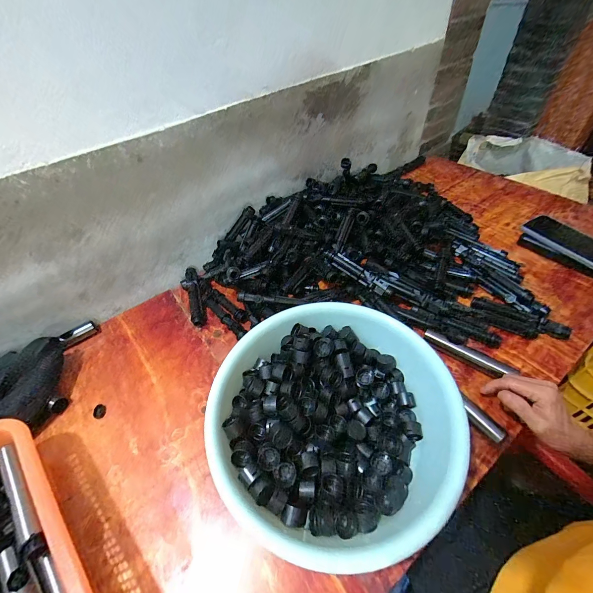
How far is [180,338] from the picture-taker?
55.4 cm

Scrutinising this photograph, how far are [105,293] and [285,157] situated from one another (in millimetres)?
465

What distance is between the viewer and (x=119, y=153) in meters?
0.453

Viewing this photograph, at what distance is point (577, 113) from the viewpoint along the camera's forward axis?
1.207m

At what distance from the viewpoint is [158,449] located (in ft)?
1.382

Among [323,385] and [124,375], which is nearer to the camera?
[323,385]

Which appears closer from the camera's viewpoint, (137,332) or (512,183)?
(137,332)

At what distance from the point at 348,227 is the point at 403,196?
215mm

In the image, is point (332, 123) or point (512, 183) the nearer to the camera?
point (332, 123)

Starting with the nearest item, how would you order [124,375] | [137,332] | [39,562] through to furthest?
1. [39,562]
2. [124,375]
3. [137,332]

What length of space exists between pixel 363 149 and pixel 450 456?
71.8 centimetres

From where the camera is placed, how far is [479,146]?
3.159 ft

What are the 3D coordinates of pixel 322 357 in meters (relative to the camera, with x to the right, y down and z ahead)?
(0.037, 0.088, 0.420)

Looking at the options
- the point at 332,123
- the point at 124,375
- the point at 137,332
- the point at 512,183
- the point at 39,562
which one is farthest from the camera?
the point at 512,183

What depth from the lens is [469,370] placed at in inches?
17.93

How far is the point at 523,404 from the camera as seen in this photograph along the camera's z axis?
368mm

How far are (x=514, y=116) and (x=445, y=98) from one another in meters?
0.753

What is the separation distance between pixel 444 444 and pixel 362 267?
30.9 centimetres

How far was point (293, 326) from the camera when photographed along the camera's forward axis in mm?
458

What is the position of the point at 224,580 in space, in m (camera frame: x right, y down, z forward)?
(-0.081, 0.320, 0.327)

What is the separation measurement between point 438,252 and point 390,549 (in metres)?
0.488

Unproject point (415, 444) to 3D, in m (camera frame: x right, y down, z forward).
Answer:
(0.156, 0.195, 0.382)

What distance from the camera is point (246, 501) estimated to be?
304 millimetres
